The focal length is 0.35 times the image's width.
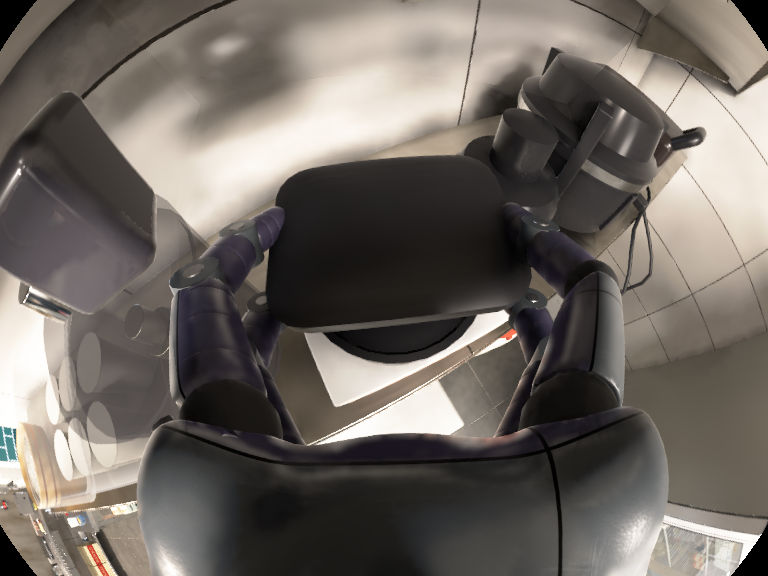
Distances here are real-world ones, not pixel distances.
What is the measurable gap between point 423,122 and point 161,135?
0.344 meters

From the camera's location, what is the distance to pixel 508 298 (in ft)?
0.381

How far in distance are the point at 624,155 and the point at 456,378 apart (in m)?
1.731

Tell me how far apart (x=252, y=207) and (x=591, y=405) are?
38.9 centimetres

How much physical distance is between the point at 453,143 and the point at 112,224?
417 millimetres

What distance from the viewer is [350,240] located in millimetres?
126

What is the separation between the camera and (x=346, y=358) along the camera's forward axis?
7.72 inches

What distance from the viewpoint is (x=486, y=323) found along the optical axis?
0.661 ft

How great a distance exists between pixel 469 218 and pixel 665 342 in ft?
4.966

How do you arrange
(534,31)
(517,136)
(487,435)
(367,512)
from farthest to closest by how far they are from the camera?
(487,435)
(534,31)
(517,136)
(367,512)

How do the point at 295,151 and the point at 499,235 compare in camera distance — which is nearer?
the point at 499,235

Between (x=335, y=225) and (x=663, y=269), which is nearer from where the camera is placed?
(x=335, y=225)

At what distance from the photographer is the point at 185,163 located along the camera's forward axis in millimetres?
217

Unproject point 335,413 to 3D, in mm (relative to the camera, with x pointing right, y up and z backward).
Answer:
(-47, -121, -241)

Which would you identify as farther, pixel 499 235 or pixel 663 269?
pixel 663 269

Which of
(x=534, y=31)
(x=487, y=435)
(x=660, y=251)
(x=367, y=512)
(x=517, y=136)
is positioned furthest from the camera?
(x=487, y=435)

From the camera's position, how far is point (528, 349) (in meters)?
0.114

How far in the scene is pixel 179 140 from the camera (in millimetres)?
191

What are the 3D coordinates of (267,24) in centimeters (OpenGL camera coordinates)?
(-10.3, 23.3, -14.3)

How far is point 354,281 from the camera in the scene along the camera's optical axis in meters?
0.118

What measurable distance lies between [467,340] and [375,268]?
0.114m

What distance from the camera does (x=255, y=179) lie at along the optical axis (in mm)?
295

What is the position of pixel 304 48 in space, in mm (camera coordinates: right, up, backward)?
(-77, 232, -183)
